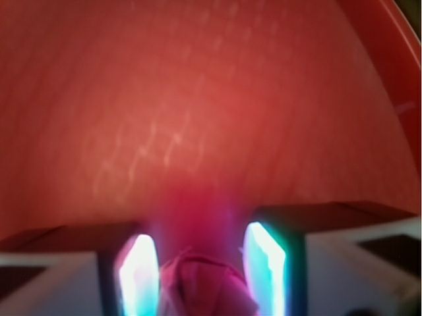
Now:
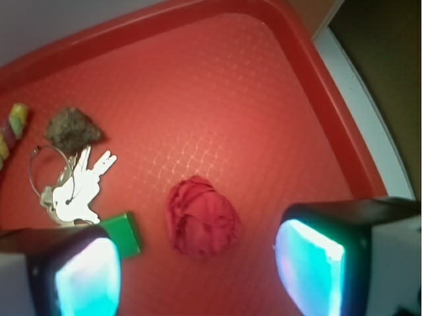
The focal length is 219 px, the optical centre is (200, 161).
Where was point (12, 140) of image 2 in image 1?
out of view
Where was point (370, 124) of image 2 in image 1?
out of view
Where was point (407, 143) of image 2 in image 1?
out of view
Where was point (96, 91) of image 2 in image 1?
out of view
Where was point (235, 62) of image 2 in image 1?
out of view
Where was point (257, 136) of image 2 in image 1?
[266, 116]
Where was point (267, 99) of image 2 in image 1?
[284, 32]
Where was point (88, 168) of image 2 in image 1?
out of view
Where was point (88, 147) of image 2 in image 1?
out of view
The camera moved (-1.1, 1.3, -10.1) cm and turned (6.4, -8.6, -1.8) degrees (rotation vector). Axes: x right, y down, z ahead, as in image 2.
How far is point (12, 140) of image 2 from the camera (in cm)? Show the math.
In image 1: out of view, so can't triangulate
Depth by eye: about 16.9 cm
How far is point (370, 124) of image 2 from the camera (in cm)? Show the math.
In image 1: out of view, so can't triangulate
Depth by eye: about 18.2 cm
